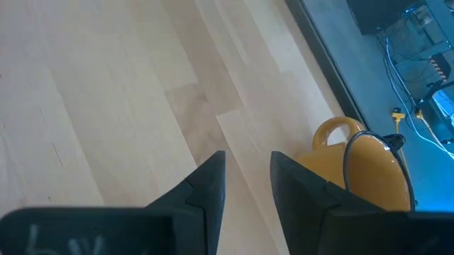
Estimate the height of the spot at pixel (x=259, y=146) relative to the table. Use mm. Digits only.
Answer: 0
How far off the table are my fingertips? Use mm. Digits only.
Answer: 143
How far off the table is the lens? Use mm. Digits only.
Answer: 235
